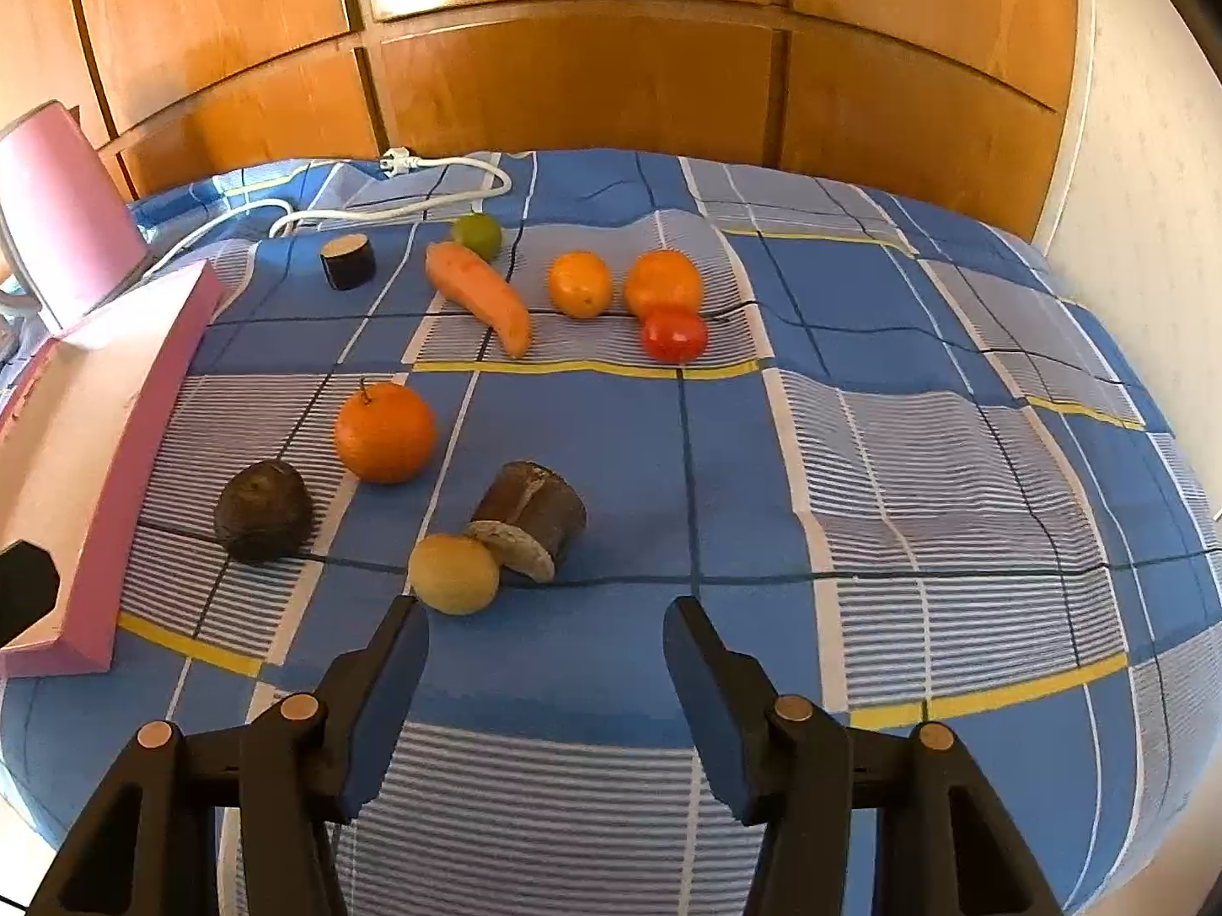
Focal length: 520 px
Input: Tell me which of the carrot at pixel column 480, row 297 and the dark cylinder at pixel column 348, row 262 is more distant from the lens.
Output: dark cylinder
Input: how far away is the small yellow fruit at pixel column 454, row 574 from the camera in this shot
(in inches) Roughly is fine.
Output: 6
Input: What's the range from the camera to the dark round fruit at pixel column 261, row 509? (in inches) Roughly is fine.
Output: 6
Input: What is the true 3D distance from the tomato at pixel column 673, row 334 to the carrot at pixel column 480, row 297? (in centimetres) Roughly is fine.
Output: 10
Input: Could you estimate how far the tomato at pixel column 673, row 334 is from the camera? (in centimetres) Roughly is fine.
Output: 22
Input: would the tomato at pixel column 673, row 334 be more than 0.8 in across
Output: yes
